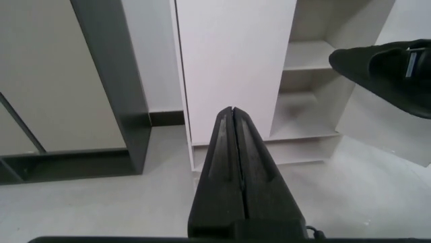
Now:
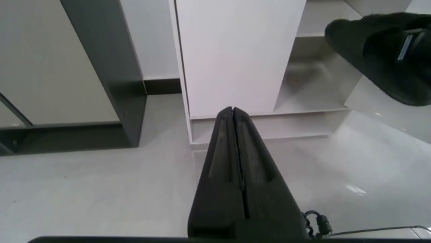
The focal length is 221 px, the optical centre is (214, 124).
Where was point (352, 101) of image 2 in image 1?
[342, 127]
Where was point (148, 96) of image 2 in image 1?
[152, 128]
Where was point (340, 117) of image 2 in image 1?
[333, 142]
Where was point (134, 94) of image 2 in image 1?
[140, 125]
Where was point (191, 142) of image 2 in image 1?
[193, 169]
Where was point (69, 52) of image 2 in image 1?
[87, 85]
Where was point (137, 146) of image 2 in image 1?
[141, 173]
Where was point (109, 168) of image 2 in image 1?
[113, 195]
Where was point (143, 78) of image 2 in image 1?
[149, 111]
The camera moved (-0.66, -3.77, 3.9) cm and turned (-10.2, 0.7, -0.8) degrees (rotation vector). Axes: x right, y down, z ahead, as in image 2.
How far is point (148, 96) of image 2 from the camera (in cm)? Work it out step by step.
In image 1: (152, 128)
Lens distortion: small
Corrected for the turn = (152, 128) rotated by (10.2, -0.7, 0.8) degrees = (148, 87)
Disparity in y = 87 - 96 = -9 px, too small to triangulate
Depth by eye ≈ 79.4 cm
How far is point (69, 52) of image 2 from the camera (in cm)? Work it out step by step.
In image 1: (87, 85)
Lens distortion: small
Corrected for the turn = (87, 85) rotated by (10.2, -0.7, 0.8) degrees = (78, 40)
Disparity in y = 40 - 52 = -12 px
Pixels from centre = 40 - 124 = -84 px
Depth = (focal length × move down - pixels from centre × move ahead) / disparity = (221 × (-3.77) - (-84) × 3.9) / (-12) = (-833.17 - (-327.6)) / (-12) = -505.57 / (-12) = 42.1 cm
